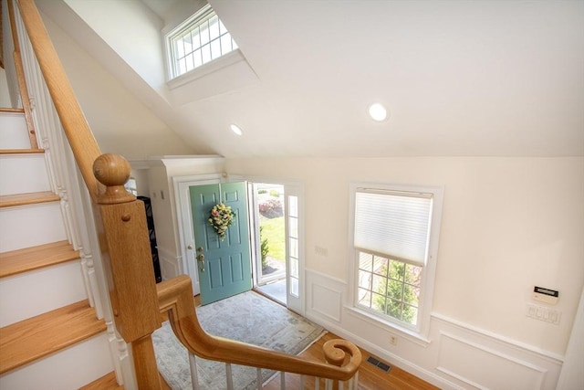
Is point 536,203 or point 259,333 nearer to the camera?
point 536,203

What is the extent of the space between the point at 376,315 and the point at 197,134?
141 inches

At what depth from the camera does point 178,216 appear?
381cm

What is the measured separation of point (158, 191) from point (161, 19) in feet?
7.83

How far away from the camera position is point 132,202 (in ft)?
1.62

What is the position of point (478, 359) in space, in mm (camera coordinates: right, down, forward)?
(1712, 1507, 2223)

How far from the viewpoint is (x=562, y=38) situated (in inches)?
46.2

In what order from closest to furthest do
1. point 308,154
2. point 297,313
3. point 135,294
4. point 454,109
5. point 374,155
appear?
point 135,294 → point 454,109 → point 374,155 → point 308,154 → point 297,313

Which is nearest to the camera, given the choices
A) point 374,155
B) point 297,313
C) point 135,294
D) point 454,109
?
point 135,294

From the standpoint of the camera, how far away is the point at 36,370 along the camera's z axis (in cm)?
68

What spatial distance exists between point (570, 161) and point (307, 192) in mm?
2357

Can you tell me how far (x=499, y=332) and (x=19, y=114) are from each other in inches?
147

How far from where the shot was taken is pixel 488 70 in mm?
1424

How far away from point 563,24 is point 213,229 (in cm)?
401

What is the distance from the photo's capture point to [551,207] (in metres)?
1.80

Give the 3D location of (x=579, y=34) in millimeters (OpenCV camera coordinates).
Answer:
(1345, -750, 1132)

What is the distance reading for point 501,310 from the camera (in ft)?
6.82

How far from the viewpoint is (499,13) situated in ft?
3.86

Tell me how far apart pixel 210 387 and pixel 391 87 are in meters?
3.24

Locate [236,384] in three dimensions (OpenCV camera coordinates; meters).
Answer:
(-0.58, 1.97, 2.52)

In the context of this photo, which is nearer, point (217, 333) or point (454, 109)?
point (454, 109)

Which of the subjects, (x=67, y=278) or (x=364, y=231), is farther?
(x=364, y=231)

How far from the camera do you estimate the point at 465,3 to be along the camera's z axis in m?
1.19
